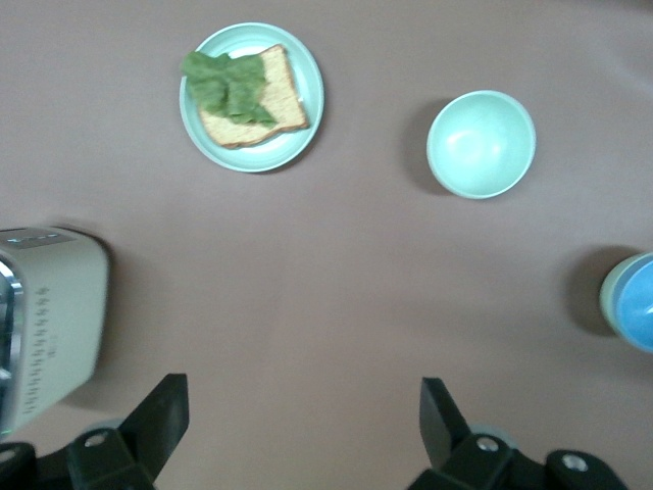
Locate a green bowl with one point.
column 608, row 297

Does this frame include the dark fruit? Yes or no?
no

